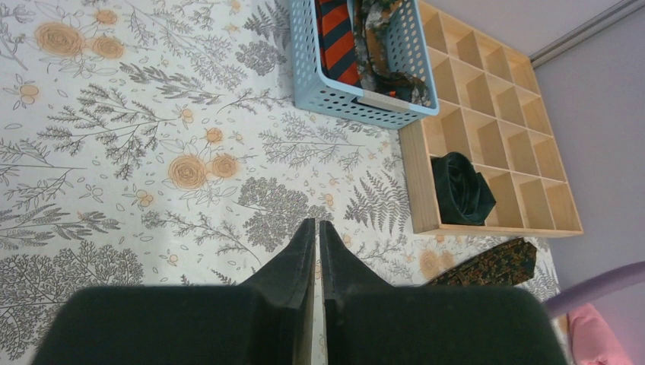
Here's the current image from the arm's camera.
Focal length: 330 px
> How far is the spot at pixel (131, 26) from where the picture was taken, in m? Return JSON.
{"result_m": 0.371}
> how far apart the spot at pixel (27, 79) and the spot at pixel (616, 19)
I need it in m. Return JSON.
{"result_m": 1.002}
> Looking at this photo, what's the depth of the spot at pixel (616, 19), in m? Return JSON.
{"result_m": 0.682}
> Quick one: depth of the spot at pixel (27, 79), in m? Return JSON.
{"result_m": 0.306}
